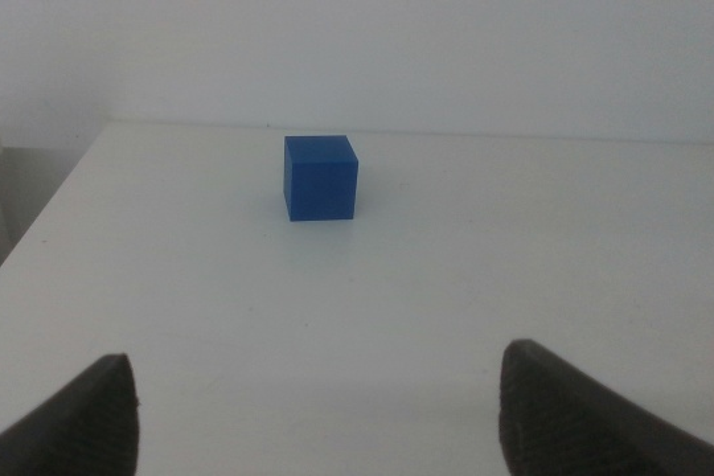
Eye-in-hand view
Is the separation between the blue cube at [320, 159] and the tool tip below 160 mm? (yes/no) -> No
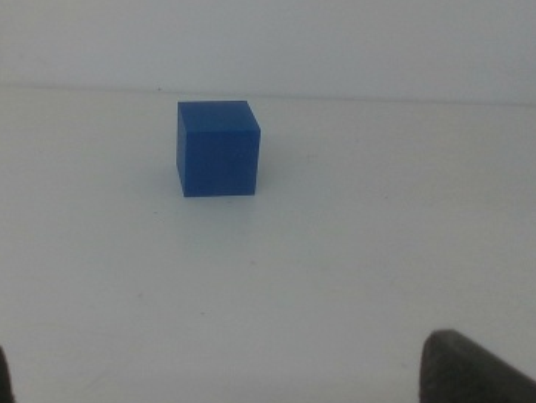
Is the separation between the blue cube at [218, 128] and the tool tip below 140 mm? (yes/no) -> No
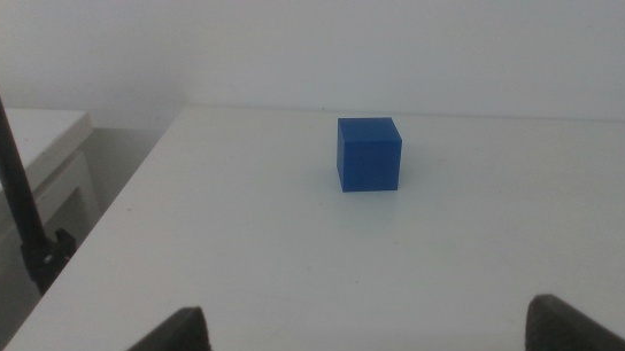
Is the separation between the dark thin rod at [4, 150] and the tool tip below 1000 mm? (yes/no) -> Yes
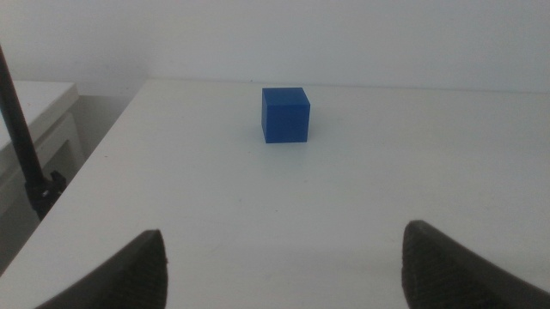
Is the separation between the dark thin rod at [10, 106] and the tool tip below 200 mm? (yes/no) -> No
